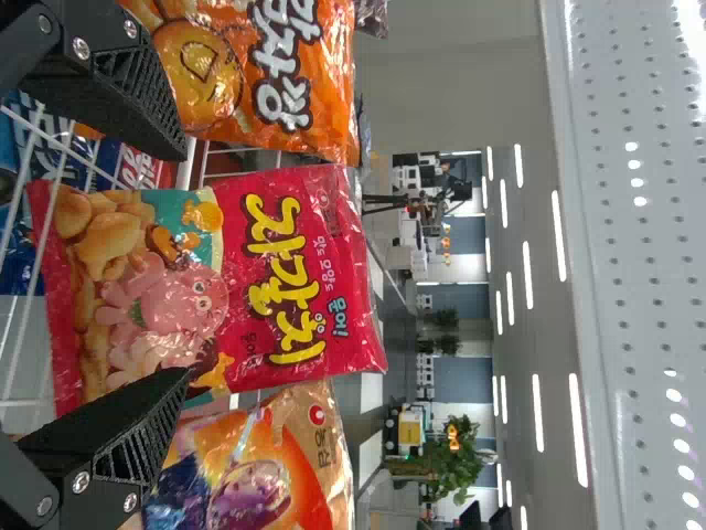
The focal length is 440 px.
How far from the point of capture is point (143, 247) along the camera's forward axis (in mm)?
278

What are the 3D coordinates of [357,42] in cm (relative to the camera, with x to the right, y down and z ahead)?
(0.0, -87.4, 171.5)

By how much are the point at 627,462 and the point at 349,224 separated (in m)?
0.259

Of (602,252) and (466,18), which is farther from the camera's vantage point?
(466,18)

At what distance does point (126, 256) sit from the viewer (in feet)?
0.901

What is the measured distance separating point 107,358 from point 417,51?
1.755 metres

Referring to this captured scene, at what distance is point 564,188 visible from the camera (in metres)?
0.351

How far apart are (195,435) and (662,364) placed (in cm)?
31.9

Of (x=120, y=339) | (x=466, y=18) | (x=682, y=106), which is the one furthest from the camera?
(x=466, y=18)

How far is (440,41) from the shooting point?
1682 mm

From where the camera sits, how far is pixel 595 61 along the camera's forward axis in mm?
376

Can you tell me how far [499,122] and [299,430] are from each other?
80.03 inches

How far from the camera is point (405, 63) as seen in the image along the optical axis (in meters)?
1.781

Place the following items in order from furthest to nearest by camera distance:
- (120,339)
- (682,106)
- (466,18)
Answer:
(466,18) > (682,106) > (120,339)

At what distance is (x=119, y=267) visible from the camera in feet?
0.898

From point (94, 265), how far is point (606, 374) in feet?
1.154

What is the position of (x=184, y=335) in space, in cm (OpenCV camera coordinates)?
(-11.5, 4.8, 28.7)

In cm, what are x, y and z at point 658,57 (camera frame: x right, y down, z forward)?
(25.5, -17.4, 36.6)

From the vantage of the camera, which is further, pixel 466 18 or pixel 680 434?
pixel 466 18

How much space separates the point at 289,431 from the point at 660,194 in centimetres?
33.1

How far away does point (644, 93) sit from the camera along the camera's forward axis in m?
0.360

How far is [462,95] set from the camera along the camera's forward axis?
190.8 centimetres

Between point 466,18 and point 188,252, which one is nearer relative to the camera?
point 188,252
